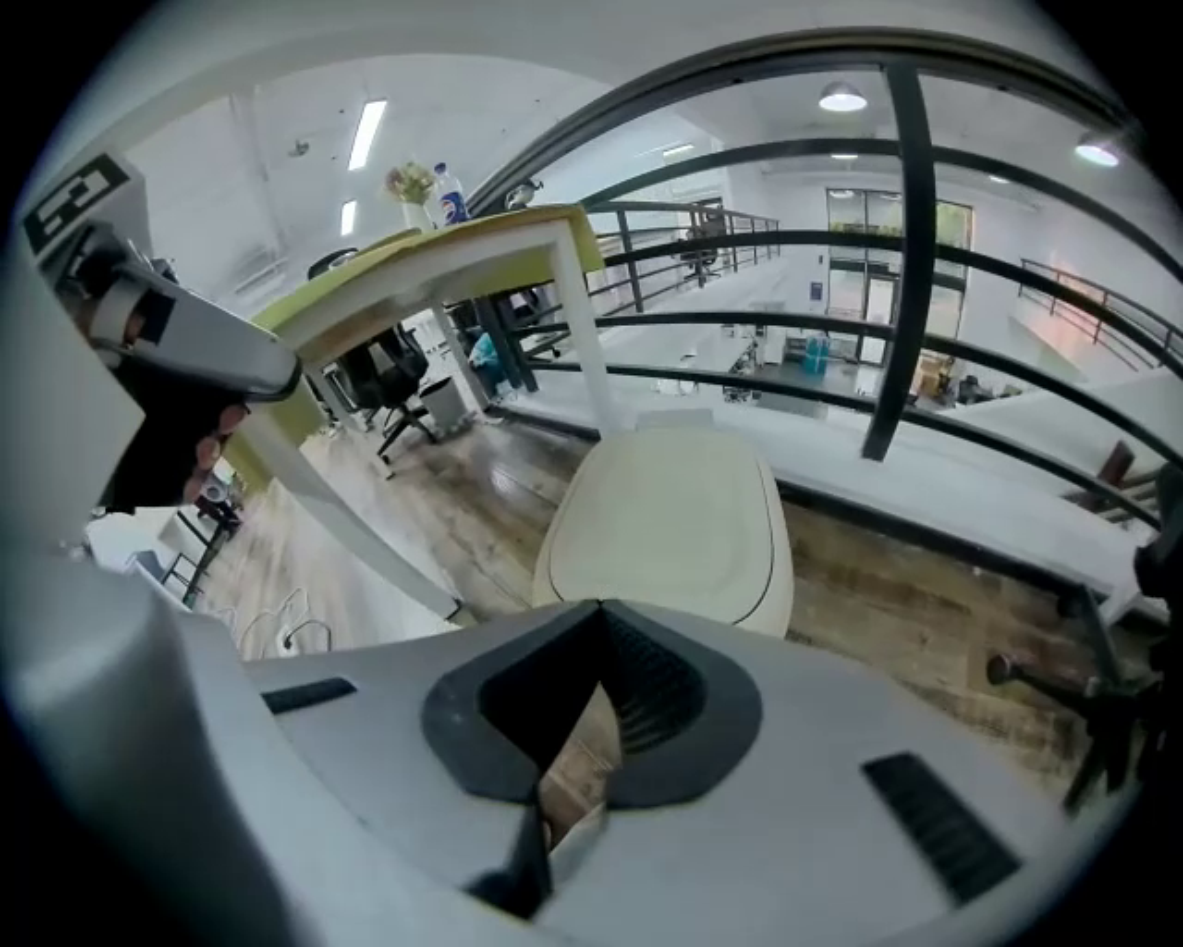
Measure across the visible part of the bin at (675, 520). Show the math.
Physical size ≈ 21.4 cm
Edges: (561, 500), (787, 530)
Size in pixels = √((787 − 561)² + (530 − 500)²) = 228 px
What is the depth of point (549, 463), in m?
1.07
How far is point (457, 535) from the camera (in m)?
0.89
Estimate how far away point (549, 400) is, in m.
1.29
